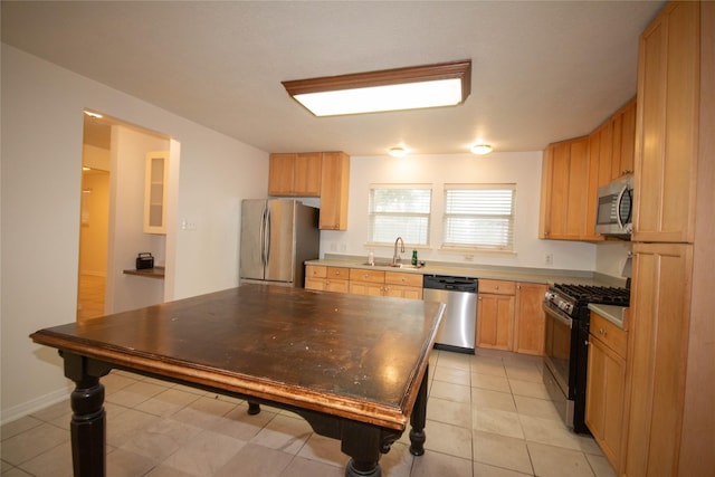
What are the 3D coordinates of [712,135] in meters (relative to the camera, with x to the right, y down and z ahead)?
(1.32, -0.38, 1.15)

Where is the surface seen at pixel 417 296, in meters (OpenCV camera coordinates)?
(0.71, 0.69, 3.69)

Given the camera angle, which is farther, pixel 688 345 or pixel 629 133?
pixel 629 133

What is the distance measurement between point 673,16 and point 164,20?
8.00ft

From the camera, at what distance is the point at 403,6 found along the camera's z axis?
149 cm

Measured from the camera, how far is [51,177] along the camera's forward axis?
2217mm

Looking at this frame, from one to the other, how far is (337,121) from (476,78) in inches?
55.3

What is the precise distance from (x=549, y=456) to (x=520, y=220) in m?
2.70

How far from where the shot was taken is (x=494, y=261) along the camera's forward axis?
13.2 ft

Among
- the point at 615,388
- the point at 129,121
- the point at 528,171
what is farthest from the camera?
the point at 528,171

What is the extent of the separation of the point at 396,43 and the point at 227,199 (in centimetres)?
288

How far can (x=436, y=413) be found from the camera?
235 cm

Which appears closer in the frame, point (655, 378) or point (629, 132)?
point (655, 378)

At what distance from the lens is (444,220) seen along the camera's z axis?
13.9ft

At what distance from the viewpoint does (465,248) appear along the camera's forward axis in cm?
412

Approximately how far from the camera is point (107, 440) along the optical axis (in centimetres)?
190

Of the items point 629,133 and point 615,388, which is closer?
point 615,388

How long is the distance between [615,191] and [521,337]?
1831 mm

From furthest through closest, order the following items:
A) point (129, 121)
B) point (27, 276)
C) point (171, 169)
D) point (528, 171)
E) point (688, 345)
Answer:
point (528, 171), point (171, 169), point (129, 121), point (27, 276), point (688, 345)

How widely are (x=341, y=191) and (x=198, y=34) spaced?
2.73 metres

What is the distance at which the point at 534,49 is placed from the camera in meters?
1.78

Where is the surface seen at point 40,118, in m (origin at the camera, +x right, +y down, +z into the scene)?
(-2.20, -0.83, 2.14)

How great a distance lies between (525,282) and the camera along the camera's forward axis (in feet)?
11.1
